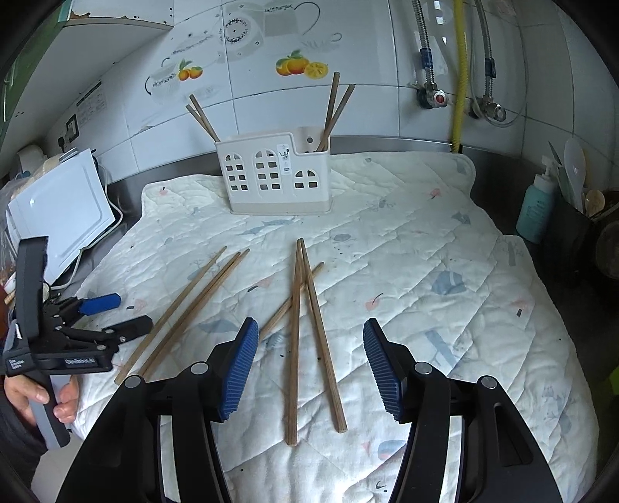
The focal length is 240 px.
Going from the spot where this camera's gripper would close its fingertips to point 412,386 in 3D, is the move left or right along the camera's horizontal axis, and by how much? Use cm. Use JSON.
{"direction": "right", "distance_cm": 3.5}

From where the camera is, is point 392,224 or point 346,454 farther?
point 392,224

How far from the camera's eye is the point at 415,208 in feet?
1.26

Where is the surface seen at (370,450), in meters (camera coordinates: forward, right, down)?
(0.122, 0.043, 0.128)

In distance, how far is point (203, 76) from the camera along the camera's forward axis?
1.150 ft

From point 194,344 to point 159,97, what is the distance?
0.55m

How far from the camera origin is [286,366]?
0.19 metres

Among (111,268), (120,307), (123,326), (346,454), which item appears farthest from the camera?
(111,268)

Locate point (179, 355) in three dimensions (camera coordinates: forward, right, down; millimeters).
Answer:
(199, -128, 91)

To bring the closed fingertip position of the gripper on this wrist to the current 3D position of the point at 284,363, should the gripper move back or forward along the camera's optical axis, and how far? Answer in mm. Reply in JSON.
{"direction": "forward", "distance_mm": 59}

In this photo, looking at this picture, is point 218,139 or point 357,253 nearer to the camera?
point 357,253

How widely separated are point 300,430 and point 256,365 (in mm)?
69

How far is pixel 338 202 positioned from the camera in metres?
0.42

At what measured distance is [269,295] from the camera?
0.834 feet

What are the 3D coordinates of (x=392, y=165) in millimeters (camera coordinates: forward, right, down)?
(408, 160, -187)

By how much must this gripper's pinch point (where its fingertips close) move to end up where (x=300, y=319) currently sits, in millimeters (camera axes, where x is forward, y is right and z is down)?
(96, -9, 18)

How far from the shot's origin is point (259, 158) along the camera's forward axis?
350 mm

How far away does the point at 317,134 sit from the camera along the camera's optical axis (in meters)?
0.36

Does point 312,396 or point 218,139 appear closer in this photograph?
point 312,396

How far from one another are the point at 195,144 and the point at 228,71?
0.613 ft

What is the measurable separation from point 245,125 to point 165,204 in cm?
27.8

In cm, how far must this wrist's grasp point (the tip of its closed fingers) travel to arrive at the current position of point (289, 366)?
7.7

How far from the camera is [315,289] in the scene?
0.26 metres

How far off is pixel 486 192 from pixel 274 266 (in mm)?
482

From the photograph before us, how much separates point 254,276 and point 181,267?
0.12m

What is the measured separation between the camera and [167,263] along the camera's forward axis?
324 mm

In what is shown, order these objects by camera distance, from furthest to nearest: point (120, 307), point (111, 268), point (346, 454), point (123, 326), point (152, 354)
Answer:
point (111, 268) → point (120, 307) → point (152, 354) → point (123, 326) → point (346, 454)
